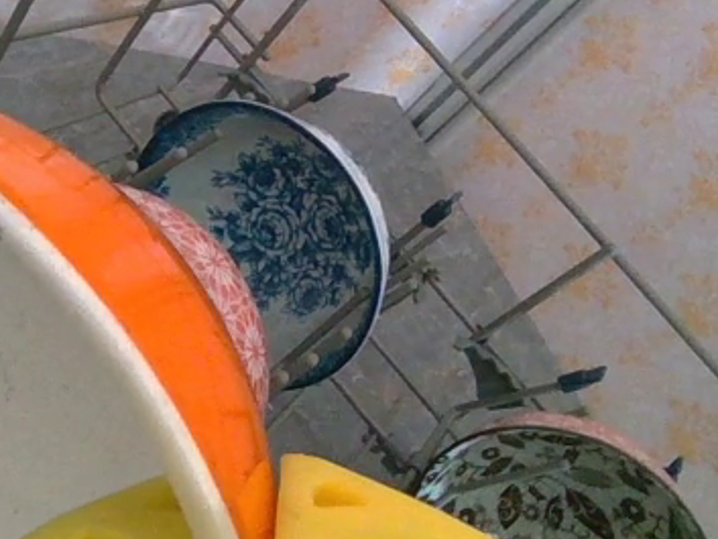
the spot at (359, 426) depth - 44.3 cm
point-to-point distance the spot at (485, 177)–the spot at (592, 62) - 13.6 cm
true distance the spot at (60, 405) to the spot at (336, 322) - 19.4 cm
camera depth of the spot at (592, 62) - 66.6 cm
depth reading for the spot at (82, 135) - 42.3 cm
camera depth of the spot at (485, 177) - 73.5 cm
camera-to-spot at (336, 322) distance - 30.7 cm
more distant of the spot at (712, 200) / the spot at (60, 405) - the spot at (712, 200)
